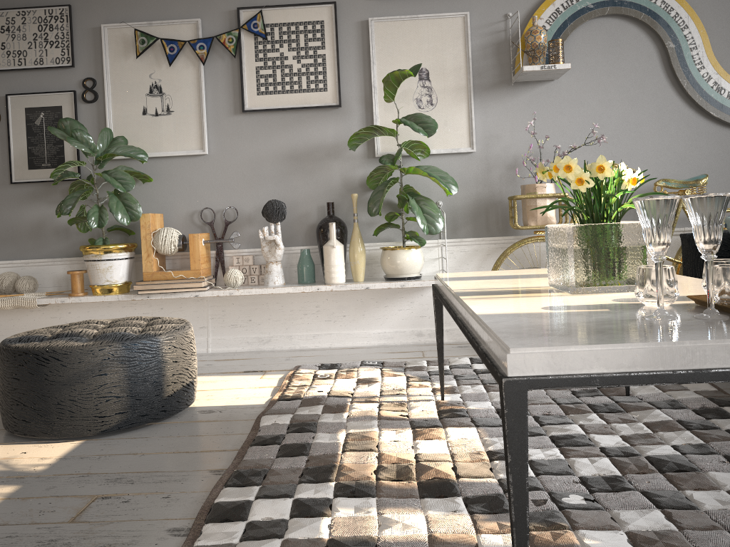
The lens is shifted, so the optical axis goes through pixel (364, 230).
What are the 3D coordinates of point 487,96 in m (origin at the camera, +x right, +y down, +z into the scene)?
(0.71, -0.77, 3.64)

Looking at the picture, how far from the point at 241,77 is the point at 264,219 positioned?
2.72ft

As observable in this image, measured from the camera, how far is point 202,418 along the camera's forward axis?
2.39 meters

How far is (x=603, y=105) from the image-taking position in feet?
11.9

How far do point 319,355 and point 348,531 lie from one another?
6.73 feet

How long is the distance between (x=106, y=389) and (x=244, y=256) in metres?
1.47

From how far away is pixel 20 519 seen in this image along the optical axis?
161 cm

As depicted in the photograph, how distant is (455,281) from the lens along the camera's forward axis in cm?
204

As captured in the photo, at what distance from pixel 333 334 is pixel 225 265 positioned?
75 cm

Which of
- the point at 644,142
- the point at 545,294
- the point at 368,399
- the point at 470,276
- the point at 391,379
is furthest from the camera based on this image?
the point at 644,142

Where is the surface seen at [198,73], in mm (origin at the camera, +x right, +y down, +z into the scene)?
(-970, -919, 3677)

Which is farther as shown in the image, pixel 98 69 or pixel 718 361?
pixel 98 69

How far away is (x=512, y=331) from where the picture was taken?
1112 mm

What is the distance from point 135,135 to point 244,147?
0.64 m

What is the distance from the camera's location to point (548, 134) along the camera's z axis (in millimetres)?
3637

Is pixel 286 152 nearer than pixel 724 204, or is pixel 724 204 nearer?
pixel 724 204

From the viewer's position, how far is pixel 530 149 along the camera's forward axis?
3.50 m

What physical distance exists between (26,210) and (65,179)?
0.31m

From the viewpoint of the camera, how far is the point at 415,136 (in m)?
3.64

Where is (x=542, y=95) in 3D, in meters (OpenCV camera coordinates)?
(1.02, -0.78, 3.63)

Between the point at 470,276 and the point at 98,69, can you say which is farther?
the point at 98,69

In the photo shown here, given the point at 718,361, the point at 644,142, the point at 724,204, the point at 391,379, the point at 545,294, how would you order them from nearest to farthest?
the point at 718,361
the point at 724,204
the point at 545,294
the point at 391,379
the point at 644,142

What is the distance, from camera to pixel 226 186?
3702 mm
